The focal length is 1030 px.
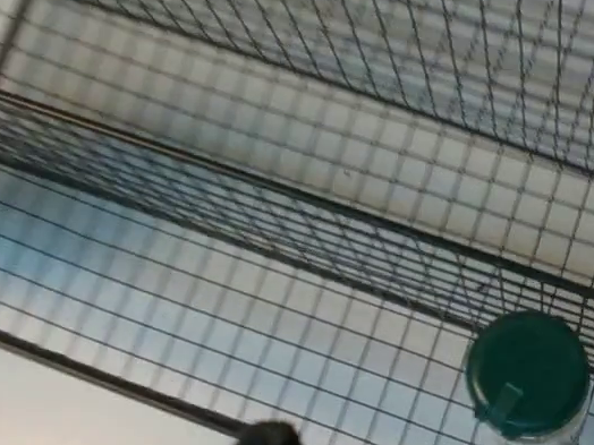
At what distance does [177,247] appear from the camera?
493 millimetres

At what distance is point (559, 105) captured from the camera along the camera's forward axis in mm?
458

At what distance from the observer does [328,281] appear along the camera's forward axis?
1.545ft

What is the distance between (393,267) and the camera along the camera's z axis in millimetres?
453

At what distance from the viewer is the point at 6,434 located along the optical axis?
19.32 inches

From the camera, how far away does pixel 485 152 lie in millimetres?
463

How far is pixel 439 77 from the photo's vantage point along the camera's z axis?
1.554 feet

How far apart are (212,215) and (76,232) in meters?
0.069

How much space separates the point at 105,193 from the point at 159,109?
0.155ft

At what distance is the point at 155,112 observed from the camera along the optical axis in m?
0.510

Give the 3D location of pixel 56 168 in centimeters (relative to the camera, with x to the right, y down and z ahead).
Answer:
(-11.3, -2.6, 51.2)

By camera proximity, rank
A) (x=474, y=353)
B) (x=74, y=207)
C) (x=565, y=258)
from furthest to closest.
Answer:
(x=74, y=207) → (x=565, y=258) → (x=474, y=353)

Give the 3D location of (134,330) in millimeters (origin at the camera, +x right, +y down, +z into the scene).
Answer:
(-74, 49, 488)

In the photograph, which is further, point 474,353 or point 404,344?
point 404,344

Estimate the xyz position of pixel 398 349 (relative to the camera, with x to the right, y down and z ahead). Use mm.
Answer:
(45, 57, 455)

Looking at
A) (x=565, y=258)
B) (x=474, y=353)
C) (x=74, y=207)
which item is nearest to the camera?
(x=474, y=353)

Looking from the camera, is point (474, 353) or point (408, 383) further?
point (408, 383)

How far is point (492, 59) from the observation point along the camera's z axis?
0.469 metres

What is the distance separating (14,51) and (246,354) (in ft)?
0.644

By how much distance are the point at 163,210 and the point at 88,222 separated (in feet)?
0.123

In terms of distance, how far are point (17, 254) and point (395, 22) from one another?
209 millimetres

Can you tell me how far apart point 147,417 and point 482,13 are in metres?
0.240
